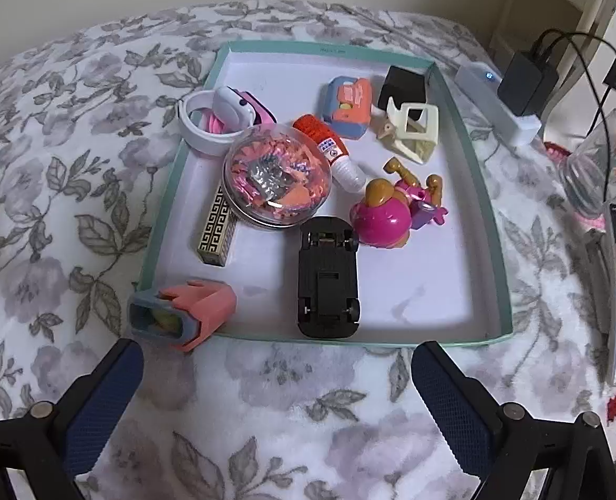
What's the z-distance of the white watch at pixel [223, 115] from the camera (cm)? 22.6 centimetres from the camera.
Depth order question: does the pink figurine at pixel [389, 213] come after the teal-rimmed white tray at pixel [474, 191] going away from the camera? Nope
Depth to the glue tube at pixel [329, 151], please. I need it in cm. About 22.8 centimetres from the camera.
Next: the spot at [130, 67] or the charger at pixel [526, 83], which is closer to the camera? That would be the charger at pixel [526, 83].
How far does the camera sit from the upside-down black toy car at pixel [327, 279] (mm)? Maybe 180 millimetres.
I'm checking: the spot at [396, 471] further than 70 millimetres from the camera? Yep
